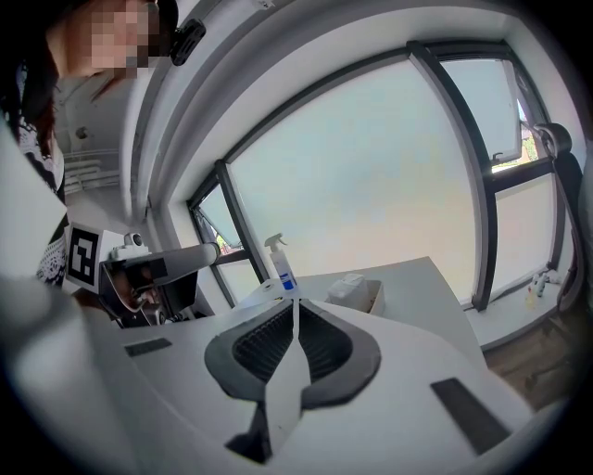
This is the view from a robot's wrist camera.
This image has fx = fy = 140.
Depth to the spot at (365, 289), please.
a) 571 mm
b) 2064 mm
c) 300 mm
d) 1086 mm
c)
Is the spot at (229, 151) more distant from the camera than 2000 mm?
a) Yes
b) No
b)
Looking at this photo, what's the depth of the spot at (285, 248)?
a) 724 mm
b) 1107 mm
b)
What's the length of the vector from the spot at (374, 153) to the spot at (229, 151)?
a) 289 mm
b) 706 mm
c) 1103 mm
d) 452 mm
c)
The spot at (285, 248) to the spot at (183, 233), how far?
a) 2816 mm
b) 1971 mm
c) 1380 mm
d) 4024 mm
c)
how far the spot at (221, 195) from the spot at (365, 289)
a) 815 mm
b) 1457 mm
c) 456 mm
b)
Could you estimate how far the spot at (183, 233) is from the camera?
a) 889 mm
b) 1478 mm
c) 535 mm
b)
